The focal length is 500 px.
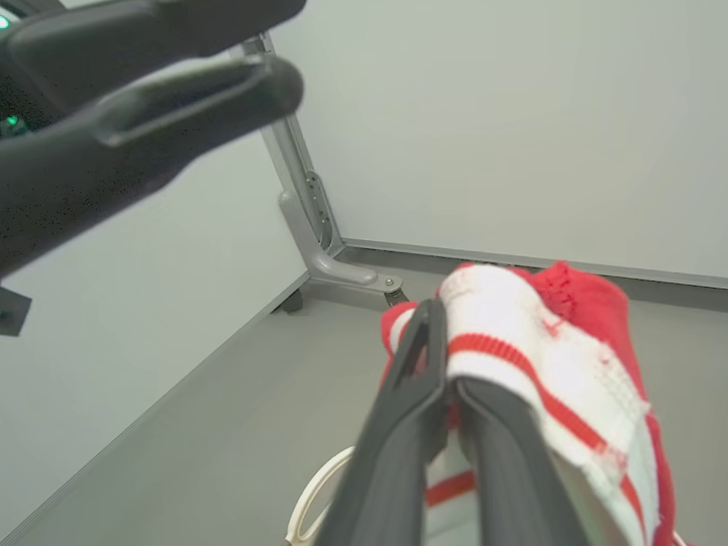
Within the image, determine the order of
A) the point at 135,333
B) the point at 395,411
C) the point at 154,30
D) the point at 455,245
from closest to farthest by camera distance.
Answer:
the point at 395,411
the point at 154,30
the point at 135,333
the point at 455,245

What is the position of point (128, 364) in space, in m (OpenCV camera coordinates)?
(-0.340, 0.135, 0.772)

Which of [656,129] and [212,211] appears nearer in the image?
[656,129]

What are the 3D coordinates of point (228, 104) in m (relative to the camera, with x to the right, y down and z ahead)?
(-0.026, -0.033, 0.103)

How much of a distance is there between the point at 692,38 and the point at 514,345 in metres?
0.66

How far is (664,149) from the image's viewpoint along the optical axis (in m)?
0.63

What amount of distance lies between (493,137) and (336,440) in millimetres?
526

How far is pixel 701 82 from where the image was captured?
22.32 inches

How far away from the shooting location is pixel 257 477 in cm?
74.0

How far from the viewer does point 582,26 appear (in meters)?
0.61

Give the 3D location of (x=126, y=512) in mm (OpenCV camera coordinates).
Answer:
(-343, 350, 764)

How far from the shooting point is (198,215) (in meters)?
0.82

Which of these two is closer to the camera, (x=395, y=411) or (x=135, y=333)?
(x=395, y=411)

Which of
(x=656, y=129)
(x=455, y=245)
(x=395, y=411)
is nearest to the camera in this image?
(x=395, y=411)

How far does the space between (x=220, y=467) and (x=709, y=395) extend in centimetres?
71.0

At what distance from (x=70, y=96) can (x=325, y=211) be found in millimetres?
936

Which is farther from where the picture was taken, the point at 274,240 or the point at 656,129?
the point at 274,240

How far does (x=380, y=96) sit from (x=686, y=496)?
0.73 m

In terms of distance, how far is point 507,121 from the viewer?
2.446 feet

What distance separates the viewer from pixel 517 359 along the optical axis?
0.09m

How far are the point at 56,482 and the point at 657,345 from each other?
882 mm

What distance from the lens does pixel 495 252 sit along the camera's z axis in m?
0.90

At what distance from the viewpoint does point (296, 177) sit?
101.0 cm
